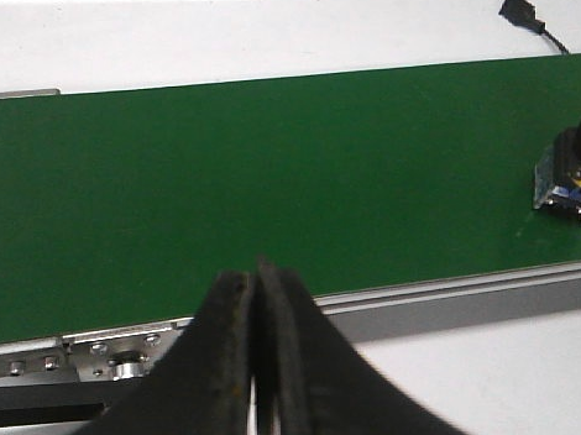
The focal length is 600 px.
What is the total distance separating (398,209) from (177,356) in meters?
0.264

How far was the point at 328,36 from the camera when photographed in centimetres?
50.3

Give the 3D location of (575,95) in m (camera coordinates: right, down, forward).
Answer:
(0.181, -0.078, 0.398)

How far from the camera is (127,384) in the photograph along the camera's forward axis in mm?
287

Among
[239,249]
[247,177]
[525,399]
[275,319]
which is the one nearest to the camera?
[275,319]

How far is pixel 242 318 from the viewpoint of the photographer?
0.312 feet

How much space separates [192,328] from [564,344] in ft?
1.129

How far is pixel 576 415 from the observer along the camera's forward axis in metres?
0.360

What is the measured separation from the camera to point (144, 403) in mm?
70

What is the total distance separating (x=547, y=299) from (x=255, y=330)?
30.8 cm

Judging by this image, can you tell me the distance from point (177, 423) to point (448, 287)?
0.271 meters

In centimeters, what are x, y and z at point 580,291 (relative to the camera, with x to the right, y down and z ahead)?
(16.8, 4.2, 37.2)

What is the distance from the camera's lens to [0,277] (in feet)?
0.931

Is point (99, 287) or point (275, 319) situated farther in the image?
point (99, 287)

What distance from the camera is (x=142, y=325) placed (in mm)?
282

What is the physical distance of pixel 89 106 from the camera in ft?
1.134

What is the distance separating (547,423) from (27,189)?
30.9 cm

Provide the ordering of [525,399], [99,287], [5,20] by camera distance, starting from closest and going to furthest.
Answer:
[99,287] < [525,399] < [5,20]

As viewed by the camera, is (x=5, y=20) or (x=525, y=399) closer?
(x=525, y=399)

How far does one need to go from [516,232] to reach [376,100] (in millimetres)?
112

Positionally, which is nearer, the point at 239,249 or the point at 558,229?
the point at 239,249

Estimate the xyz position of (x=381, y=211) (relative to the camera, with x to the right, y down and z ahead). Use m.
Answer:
(0.049, -0.003, 0.333)

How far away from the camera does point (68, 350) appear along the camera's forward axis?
10.87 inches
